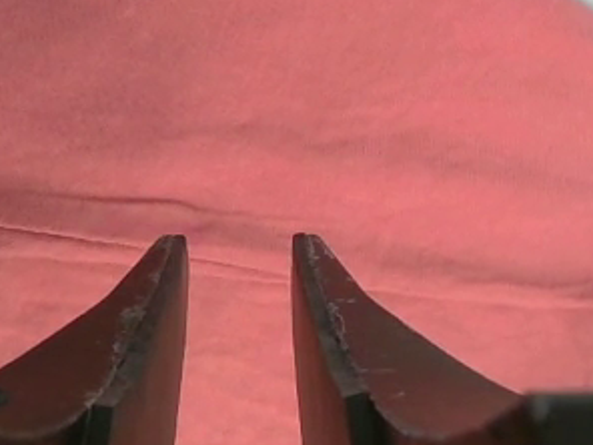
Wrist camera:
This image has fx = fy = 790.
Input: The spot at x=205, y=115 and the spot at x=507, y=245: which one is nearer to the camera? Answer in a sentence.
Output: The spot at x=205, y=115 is nearer.
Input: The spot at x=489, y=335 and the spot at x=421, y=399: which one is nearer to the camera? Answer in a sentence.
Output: The spot at x=421, y=399 is nearer.
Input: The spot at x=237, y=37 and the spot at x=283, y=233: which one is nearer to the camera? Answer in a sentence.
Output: The spot at x=237, y=37 is nearer.
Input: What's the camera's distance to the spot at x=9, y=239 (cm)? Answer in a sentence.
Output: It's 19 cm away.
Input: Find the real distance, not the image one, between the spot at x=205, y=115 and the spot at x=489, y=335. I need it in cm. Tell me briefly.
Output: 16 cm or so.
